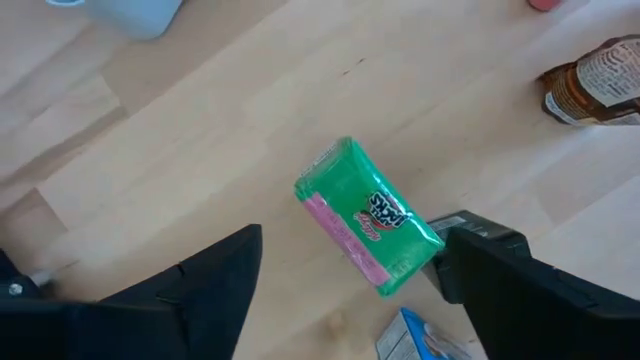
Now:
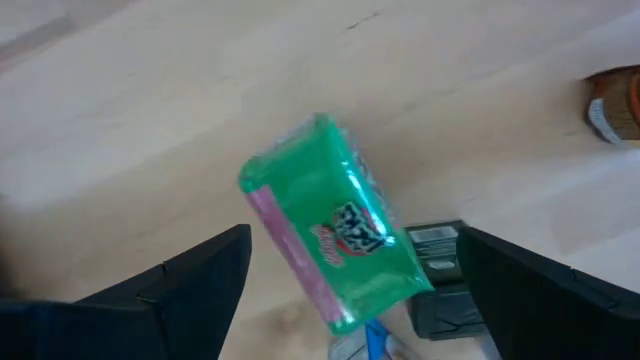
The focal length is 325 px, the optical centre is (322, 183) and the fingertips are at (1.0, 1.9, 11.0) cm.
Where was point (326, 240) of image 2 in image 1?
[365, 222]
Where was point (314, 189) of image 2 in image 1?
[350, 187]
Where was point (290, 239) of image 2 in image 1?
[339, 227]
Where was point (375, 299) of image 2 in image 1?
[408, 261]
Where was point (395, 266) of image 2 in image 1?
[417, 233]
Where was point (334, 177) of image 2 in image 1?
[362, 176]
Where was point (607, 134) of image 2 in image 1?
[564, 117]
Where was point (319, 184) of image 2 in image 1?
[353, 183]
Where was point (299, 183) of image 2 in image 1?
[339, 185]
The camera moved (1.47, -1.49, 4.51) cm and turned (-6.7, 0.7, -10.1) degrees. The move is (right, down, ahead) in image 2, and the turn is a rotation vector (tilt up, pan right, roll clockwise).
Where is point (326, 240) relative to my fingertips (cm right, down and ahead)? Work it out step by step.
Match in image 1: (365, 222)
Lens distortion: small
Without the rotation = (365, 222) rotated by (6.7, -0.7, 10.1) degrees = (357, 190)
Disparity in y = 190 − 240 = -50 px
Pixels from centre = 190 − 183 = 7 px
Depth = (focal length × move down − pixels from centre × move ahead) / disparity = (325 × (-1.49) − 7 × 4.51) / (-50) = (-484.25 − 31.57) / (-50) = -515.82 / (-50) = 10.3 cm
Right of the camera = (x − centre x) × depth / focal length = (326 − 322) × 10.3 / 325 = 0.1 cm
Down from the camera = (y − centre y) × depth / focal length = (240 − 183) × 10.3 / 325 = 1.8 cm
Offset = (right, down, depth) − fingertips = (0.1, 1.8, 10.3) − (1.0, 1.9, 11.0) = (-0.9, -0.1, -0.7) cm
Would the fingertips close on that exact spot? yes
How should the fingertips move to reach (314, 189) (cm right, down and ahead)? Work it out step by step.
Match in image 1: (350, 187)
Lens distortion: small
Without the rotation = (350, 187) rotated by (6.7, -0.7, 10.1) degrees = (348, 154)
Disparity in y = 154 − 189 = -35 px
Pixels from centre = 154 − 183 = -29 px
Depth = (focal length × move down − pixels from centre × move ahead) / disparity = (325 × (-1.49) − (-29) × 4.51) / (-35) = (-484.25 − (-130.79)) / (-35) = -353.46 / (-35) = 10.1 cm
Right of the camera = (x − centre x) × depth / focal length = (314 − 322) × 10.1 / 325 = -0.2 cm
Down from the camera = (y − centre y) × depth / focal length = (189 − 183) × 10.1 / 325 = 0.2 cm
Offset = (right, down, depth) − fingertips = (-0.2, 0.2, 10.1) − (1.0, 1.9, 11.0) = (-1.2, -1.7, -0.9) cm
Would the fingertips close on that exact spot? no
